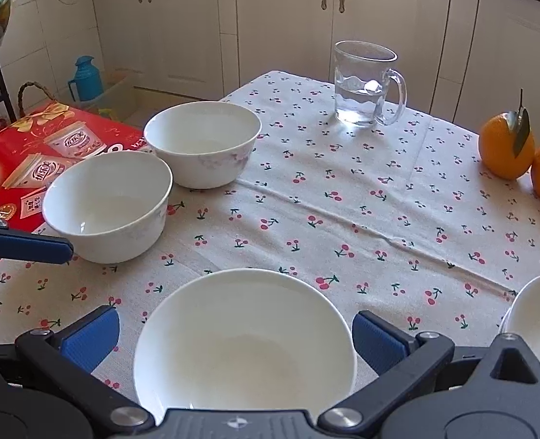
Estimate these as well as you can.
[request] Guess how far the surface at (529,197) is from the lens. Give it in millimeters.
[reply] Close to 367 millimeters.
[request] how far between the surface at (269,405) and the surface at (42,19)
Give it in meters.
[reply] It comes to 1.781 meters.
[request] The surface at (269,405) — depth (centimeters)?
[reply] That's 19.6 centimeters.
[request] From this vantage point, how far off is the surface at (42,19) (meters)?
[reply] It's 1.233 meters away.
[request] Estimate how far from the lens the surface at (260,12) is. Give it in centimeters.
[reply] It's roughly 115.4 centimeters from the lens.
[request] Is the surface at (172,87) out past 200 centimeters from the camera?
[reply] No
